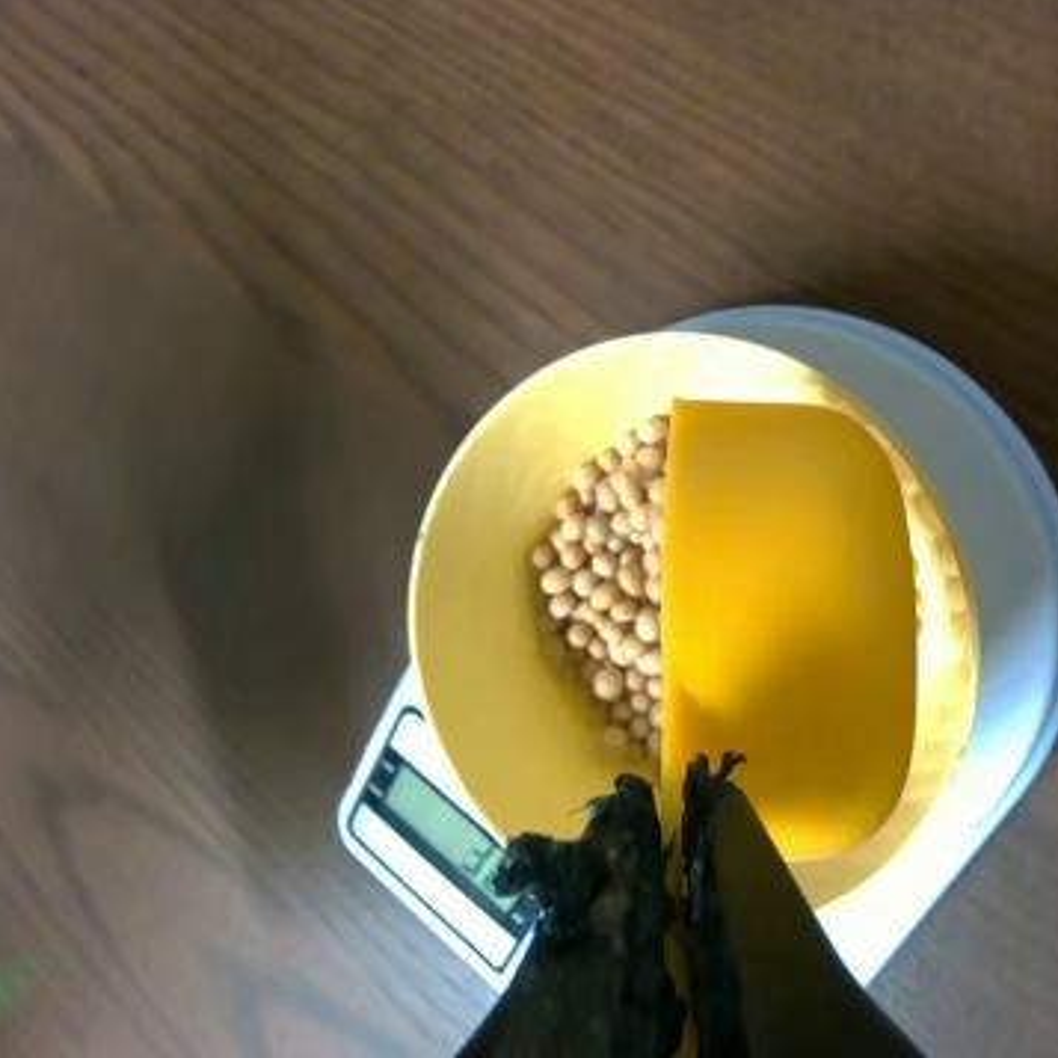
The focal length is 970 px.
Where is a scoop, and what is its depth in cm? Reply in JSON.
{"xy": [786, 526], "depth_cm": 11.6}
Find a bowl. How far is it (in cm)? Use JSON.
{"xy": [517, 727], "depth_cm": 22.2}
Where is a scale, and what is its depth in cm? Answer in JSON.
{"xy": [410, 825], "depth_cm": 29.3}
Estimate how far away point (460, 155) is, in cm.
29.3
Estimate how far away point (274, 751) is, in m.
0.332
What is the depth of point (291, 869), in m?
0.332
